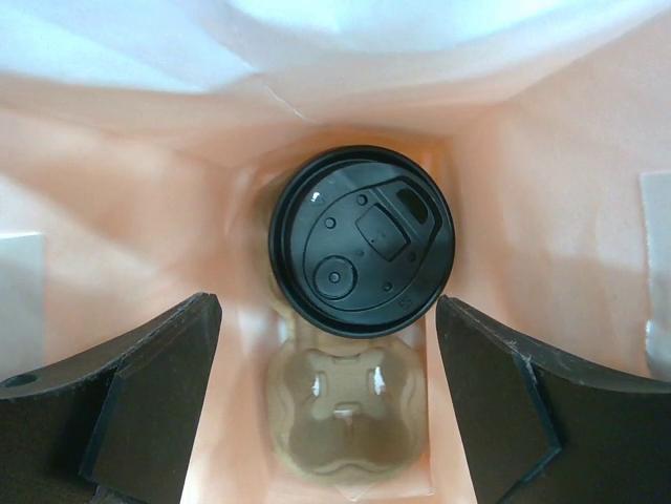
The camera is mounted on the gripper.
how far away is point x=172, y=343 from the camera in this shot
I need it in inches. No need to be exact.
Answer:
approximately 4 in
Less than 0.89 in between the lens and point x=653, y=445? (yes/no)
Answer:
no
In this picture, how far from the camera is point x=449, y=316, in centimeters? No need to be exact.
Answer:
approximately 14 cm
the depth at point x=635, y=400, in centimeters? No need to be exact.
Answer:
approximately 5 cm
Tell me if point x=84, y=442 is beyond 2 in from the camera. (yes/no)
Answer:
yes
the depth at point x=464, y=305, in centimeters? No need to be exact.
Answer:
approximately 13 cm
